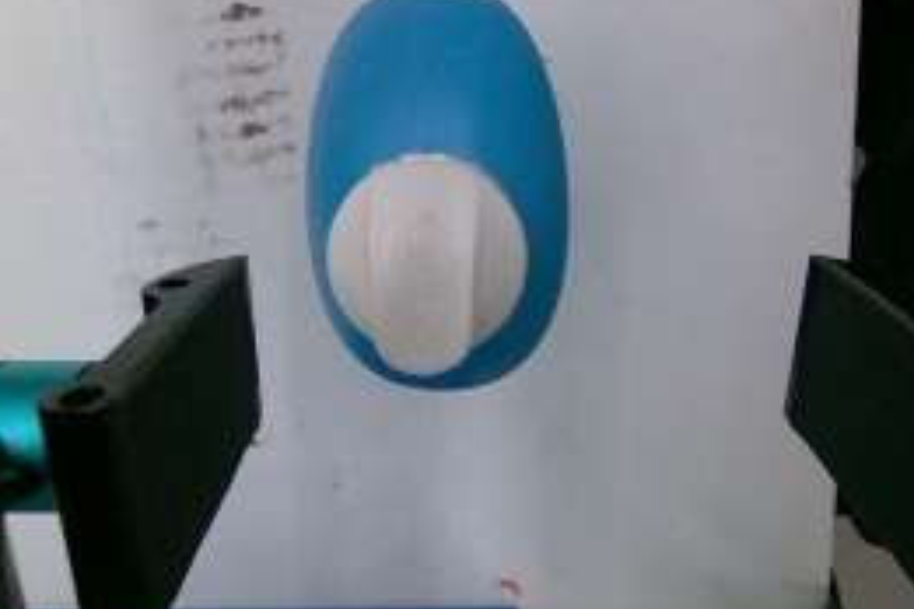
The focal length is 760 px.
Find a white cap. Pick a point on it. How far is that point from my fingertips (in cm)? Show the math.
Where the fingertips would meet: pixel (523, 337), depth ~ 11.4 cm
White cap: pixel (425, 267), depth ~ 11.5 cm
Ahead = object depth - fingertip depth = 11.5 - 11.4 = 0.1 cm
Right of the fingertips ~ -1.5 cm
Down from the fingertips ~ -1.0 cm
Total distance = sqrt(ahead**2 + right**2 + down**2) = sqrt(0.1**2 + (-1.5)**2 + (-1.0)**2) = 1.8 cm
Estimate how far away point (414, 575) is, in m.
0.351
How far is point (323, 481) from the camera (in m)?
0.341
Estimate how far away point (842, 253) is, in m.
0.310
